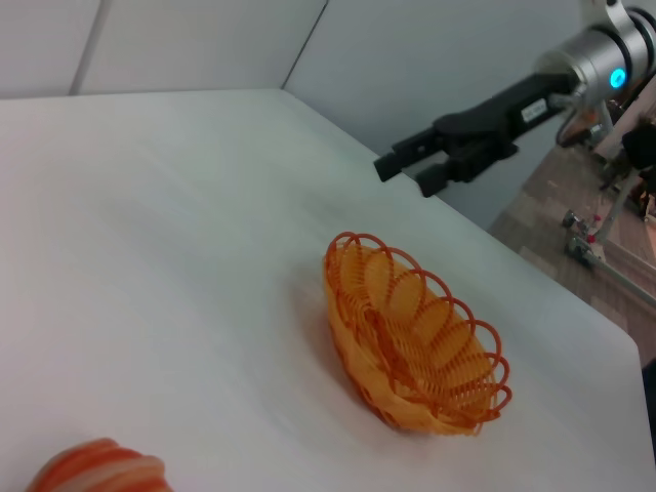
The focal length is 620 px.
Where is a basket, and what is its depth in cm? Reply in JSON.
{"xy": [415, 350], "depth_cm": 46.3}
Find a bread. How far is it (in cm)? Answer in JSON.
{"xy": [97, 466], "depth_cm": 22.2}
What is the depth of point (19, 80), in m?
0.499
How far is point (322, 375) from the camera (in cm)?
41.6
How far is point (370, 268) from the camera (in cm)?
49.7
